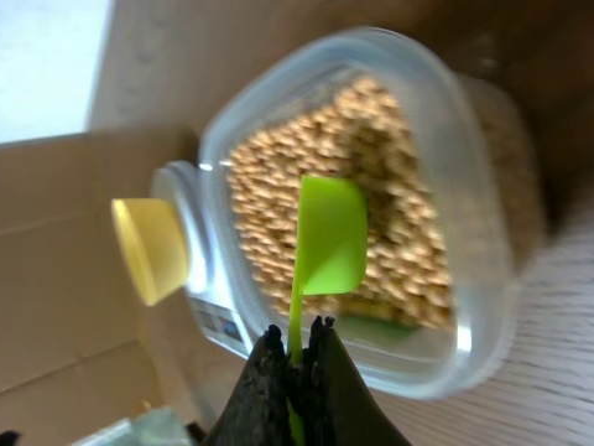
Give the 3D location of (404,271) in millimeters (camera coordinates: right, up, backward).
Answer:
(39, -18, -149)

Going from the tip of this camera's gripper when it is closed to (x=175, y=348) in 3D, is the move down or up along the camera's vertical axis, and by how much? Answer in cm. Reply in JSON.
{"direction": "down", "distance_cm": 21.7}

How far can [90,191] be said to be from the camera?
1.099 m

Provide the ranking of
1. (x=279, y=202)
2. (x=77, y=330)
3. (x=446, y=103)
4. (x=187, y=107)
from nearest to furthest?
(x=446, y=103)
(x=279, y=202)
(x=187, y=107)
(x=77, y=330)

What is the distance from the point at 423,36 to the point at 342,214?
94 mm

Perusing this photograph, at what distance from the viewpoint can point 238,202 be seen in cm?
22.2

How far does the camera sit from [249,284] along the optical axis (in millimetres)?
226

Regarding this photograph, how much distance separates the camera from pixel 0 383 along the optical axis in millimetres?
969

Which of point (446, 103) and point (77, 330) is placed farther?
point (77, 330)

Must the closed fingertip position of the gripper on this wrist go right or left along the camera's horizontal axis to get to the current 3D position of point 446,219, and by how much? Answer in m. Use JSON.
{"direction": "right", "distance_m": 0.039}

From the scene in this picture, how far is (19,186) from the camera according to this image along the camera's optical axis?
101.2cm

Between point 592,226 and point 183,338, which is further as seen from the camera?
point 183,338

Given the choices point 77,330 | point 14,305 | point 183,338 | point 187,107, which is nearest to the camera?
point 187,107

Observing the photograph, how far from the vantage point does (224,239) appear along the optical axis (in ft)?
0.747

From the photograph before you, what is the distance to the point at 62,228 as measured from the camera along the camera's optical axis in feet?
3.468

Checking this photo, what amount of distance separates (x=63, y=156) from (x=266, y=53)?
1011mm

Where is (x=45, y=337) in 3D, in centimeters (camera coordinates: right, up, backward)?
(-65.7, -29.9, -102.3)

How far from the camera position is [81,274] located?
107.4 centimetres

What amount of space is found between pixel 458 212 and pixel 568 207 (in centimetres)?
7.5

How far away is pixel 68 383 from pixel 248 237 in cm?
109.0

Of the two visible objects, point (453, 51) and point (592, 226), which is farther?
point (453, 51)

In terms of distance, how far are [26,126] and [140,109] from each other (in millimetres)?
572

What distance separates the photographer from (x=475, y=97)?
127mm

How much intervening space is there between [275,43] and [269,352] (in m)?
0.228

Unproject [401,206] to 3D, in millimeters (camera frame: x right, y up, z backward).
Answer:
(36, 6, -141)

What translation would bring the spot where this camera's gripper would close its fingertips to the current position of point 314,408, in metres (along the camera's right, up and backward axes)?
(0.006, 0.004, 0.030)

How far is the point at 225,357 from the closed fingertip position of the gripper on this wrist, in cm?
46.3
